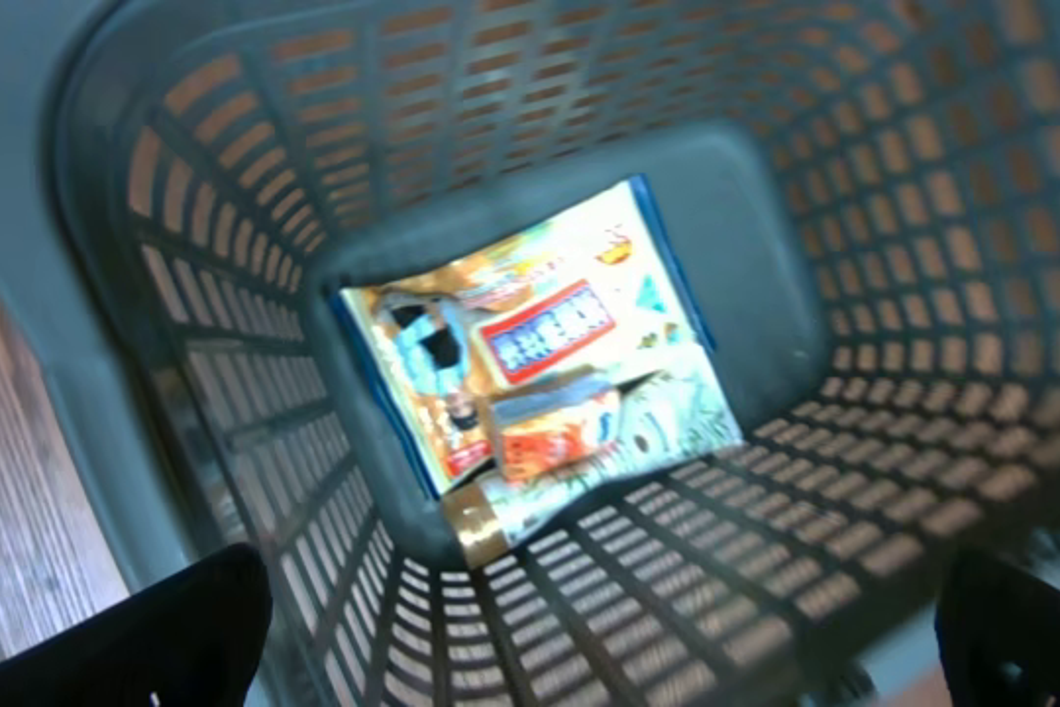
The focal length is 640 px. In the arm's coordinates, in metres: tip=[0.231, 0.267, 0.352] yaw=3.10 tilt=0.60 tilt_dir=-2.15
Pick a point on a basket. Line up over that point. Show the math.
Basket: at (909, 158)
Going straight down, the gripper lands at: (421, 433)
Error right in the picture: about 0.279 m
Error up in the picture: about 0.172 m
Picture right, in the arm's axes = (cos(yaw), sin(yaw)) = (cos(3.10), sin(3.10)) = (-0.999, 0.042)
Picture up, in the arm's axes = (-sin(yaw), cos(yaw)) = (-0.042, -0.999)
Move = error right * picture right + error up * picture up = 0.279 * (-0.999, 0.042) + 0.172 * (-0.042, -0.999) = (-0.286, -0.160) m
Target = tip + move = (0.231, 0.267) + (-0.286, -0.160) = (-0.055, 0.107) m
Length of the move = sqrt((-0.286)^2 + (-0.160)^2) = 0.328 m
Lined up before the move (within 0.02 m)? 0.328 >= 0.02, so no
